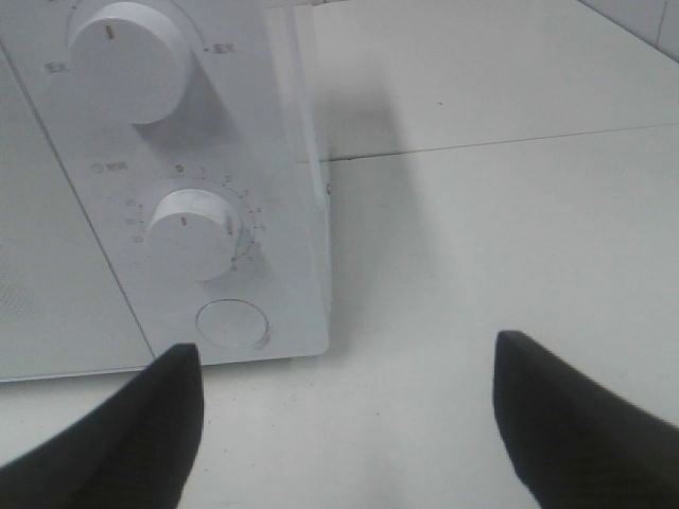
Question: Relative to my gripper, is the round door button at (227, 322) on the left or the right? Tell me briefly.
Answer: Left!

Question: The dial at (133, 63) — how much sideways and how much up or down to line up? Tell me briefly.
Answer: 72 mm to the left and 68 mm up, roughly.

Question: How far forward along the tool axis does the round door button at (227, 322) sit relative to the gripper's fingertips? Tell me briefly.
Answer: Roughly 141 mm.

Question: If the hand keeps moving straight where it points, how far until the fingertips are level with the dial at (133, 63)? Tell me briefly.
Answer: 94 mm in the pointing direction.

